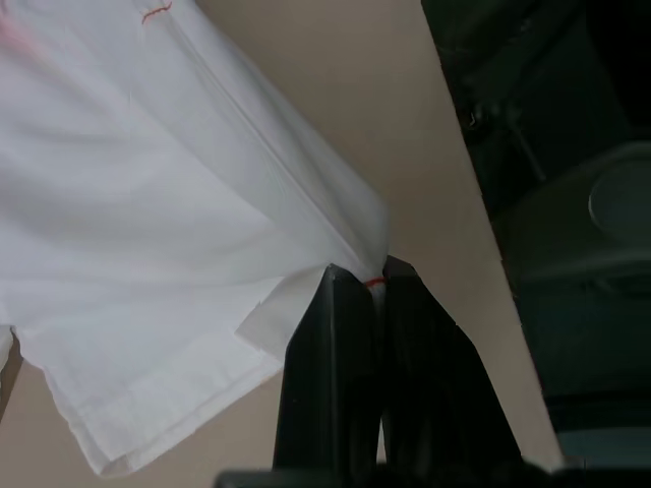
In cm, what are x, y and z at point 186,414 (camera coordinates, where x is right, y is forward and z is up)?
(-6.1, 17.1, -7.3)

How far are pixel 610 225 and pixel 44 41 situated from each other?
0.339 meters

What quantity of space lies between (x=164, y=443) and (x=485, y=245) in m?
0.165

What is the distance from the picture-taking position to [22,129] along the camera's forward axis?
190mm

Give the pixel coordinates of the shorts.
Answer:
[203,202]

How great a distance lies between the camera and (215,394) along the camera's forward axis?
16.3cm

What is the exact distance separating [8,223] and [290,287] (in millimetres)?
165

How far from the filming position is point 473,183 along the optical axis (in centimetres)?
16.8

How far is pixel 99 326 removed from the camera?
182 mm

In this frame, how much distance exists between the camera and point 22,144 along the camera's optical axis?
0.190m

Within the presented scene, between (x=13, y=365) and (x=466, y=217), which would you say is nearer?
(x=466, y=217)

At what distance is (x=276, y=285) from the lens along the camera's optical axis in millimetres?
119

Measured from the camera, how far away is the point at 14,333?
218 mm

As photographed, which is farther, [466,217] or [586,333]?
[586,333]

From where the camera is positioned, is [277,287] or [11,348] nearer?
[277,287]

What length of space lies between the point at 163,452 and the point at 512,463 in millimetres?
170

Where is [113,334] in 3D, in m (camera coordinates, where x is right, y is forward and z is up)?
(-0.097, 0.179, -0.041)

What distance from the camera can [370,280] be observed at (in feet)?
0.269
